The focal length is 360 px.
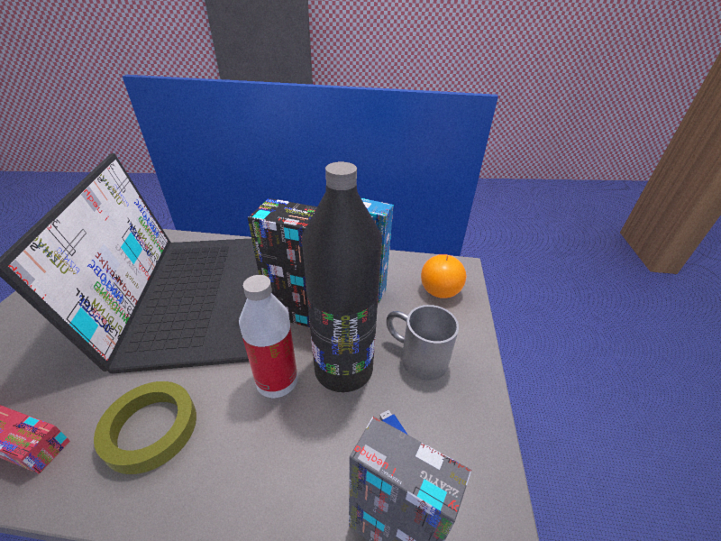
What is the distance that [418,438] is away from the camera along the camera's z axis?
0.46 m

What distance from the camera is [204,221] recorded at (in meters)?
1.10

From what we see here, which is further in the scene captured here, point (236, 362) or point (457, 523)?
point (236, 362)

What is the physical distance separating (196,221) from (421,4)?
6.813ft

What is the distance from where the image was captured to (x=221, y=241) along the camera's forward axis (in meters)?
0.77

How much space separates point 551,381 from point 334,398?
4.256ft

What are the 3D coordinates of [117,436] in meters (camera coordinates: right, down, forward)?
(-0.303, 0.208, 0.454)

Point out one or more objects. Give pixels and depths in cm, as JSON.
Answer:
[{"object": "mug", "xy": [424, 352], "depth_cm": 49.3}, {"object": "laptop", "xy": [131, 280], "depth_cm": 60.9}, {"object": "box", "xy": [402, 487], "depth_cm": 26.6}]

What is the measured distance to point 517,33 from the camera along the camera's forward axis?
2352 millimetres

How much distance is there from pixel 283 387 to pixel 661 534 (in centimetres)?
131.0

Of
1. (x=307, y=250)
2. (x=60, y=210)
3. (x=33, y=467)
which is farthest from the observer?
(x=60, y=210)

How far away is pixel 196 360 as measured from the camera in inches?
21.01

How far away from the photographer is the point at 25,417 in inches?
17.03

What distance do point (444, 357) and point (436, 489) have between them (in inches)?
9.77

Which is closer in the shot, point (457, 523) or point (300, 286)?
point (457, 523)

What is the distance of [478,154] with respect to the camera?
871 millimetres

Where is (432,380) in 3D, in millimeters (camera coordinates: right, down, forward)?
(104, 160, 528)

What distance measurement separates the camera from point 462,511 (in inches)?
15.73
